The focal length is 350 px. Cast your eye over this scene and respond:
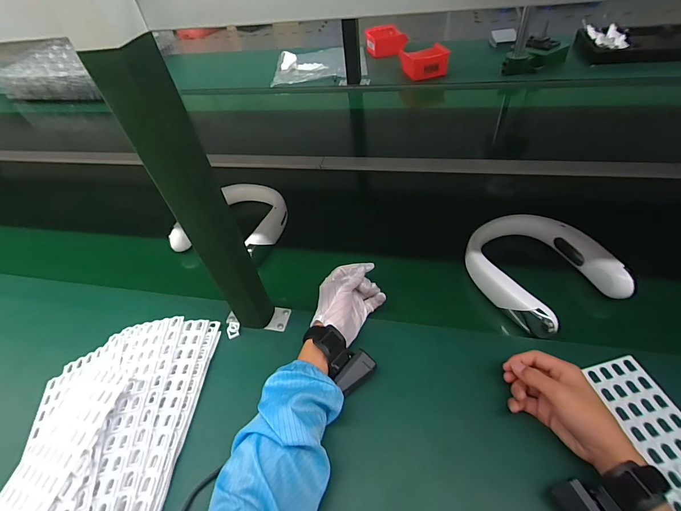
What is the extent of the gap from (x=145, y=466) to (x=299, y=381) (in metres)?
0.206

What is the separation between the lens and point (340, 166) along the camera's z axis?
2.812 ft

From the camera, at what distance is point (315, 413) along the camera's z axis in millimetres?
399

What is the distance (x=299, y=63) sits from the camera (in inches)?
51.01

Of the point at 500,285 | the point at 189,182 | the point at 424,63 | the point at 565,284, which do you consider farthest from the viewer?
the point at 424,63

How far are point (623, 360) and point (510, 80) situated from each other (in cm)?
97.4

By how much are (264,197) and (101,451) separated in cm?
52.3

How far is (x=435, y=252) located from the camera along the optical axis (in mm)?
937

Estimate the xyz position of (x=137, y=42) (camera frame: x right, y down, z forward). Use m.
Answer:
(-0.156, -0.164, 0.266)

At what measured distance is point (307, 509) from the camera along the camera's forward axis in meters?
0.361

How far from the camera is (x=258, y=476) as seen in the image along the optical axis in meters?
0.341

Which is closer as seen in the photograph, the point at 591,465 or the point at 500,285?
the point at 591,465

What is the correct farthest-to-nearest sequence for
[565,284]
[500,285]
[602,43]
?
[602,43]
[565,284]
[500,285]

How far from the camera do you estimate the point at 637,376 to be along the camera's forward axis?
43.2cm

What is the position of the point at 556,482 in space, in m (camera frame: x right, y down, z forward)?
(0.223, 0.234, 0.355)

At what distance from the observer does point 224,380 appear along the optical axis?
19.55 inches

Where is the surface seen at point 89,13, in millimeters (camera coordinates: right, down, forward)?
(-174, -168, 240)

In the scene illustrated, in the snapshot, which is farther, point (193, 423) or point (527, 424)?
point (193, 423)

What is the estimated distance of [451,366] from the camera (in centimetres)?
46.9

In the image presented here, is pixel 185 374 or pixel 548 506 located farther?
pixel 185 374

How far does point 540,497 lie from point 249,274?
0.426 meters

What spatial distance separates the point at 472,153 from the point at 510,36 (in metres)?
0.387

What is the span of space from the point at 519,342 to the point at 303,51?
1.311m
